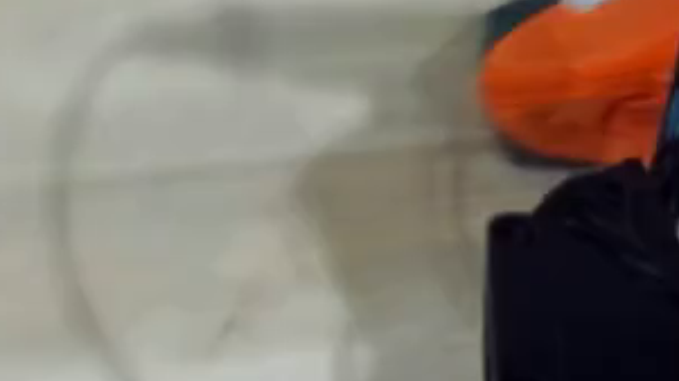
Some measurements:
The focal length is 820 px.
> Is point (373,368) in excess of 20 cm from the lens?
yes
